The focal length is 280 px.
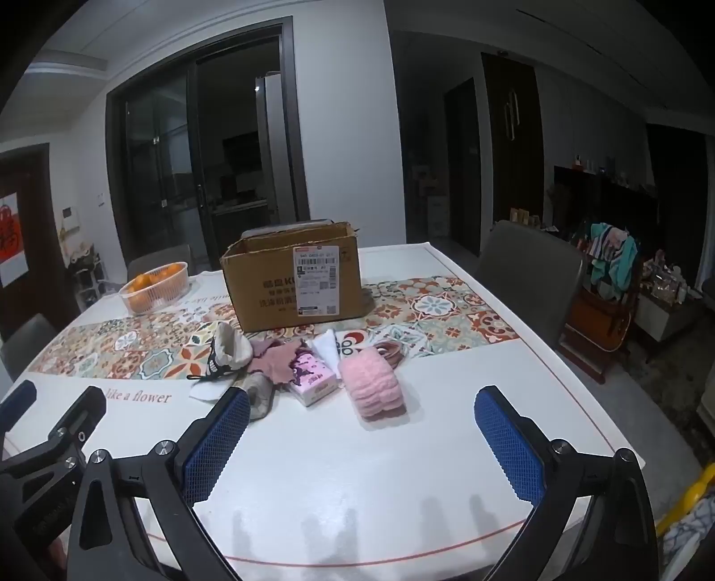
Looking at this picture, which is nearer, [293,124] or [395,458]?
[395,458]

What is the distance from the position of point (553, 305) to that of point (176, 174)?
214.8 cm

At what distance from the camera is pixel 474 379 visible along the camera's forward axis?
13.03 inches

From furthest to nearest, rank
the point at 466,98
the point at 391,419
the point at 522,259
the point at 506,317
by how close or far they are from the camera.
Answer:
the point at 466,98
the point at 522,259
the point at 506,317
the point at 391,419

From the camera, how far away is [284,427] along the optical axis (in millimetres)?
291

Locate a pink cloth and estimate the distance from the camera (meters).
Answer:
[272,359], 0.373 meters

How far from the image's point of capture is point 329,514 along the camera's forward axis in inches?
7.70

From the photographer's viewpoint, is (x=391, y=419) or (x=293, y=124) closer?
(x=391, y=419)

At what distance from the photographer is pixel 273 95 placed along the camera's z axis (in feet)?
4.41

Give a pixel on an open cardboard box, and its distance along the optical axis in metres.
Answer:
[291, 286], 0.448 metres

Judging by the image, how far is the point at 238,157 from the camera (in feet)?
10.16

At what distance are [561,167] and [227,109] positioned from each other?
411.9cm

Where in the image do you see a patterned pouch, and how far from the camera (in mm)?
(228, 352), 334 mm

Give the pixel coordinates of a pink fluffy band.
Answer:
[373,386]

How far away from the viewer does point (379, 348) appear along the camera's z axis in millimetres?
394

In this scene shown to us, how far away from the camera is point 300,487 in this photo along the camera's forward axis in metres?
0.22

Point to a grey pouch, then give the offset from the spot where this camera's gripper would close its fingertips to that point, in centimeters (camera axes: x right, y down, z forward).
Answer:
(262, 395), offset (-12.3, 7.0, 18.1)

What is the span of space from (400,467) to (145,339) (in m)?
0.60

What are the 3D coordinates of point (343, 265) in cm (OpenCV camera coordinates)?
(-2.9, -6.9, 44.5)

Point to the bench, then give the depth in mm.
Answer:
[447, 447], 250 mm

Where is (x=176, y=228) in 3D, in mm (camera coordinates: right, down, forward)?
(-1353, -580, 1623)

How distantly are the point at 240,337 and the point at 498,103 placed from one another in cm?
287.9

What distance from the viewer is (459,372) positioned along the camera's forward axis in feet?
1.14
